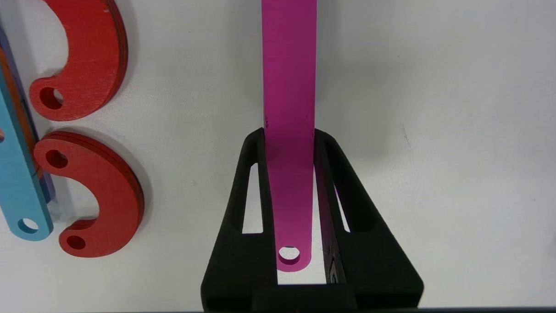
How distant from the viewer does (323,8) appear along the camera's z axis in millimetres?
116

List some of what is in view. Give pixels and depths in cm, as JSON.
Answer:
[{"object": "blue bar", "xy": [5, 163], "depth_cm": 12.9}, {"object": "pink bar", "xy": [289, 71], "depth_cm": 10.4}]

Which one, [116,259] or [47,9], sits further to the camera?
[116,259]

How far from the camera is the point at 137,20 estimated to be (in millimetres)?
116

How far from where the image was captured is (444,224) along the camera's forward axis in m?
0.162

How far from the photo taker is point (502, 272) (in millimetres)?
178

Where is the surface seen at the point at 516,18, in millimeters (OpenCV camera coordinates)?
(95, -55, 119)

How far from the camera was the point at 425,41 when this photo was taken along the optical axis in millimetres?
122

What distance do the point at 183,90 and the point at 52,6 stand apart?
0.181ft

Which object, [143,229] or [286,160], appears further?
[143,229]

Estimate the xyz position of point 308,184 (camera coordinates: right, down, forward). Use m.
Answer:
(0.013, 0.012, 0.123)

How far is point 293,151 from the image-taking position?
0.117 m

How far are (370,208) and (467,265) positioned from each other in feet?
0.431

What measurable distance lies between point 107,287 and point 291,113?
162mm

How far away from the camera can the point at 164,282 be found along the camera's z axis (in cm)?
17.8

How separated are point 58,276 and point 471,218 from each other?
24.1 cm

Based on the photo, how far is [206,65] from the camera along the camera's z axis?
125mm

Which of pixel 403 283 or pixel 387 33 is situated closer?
pixel 403 283
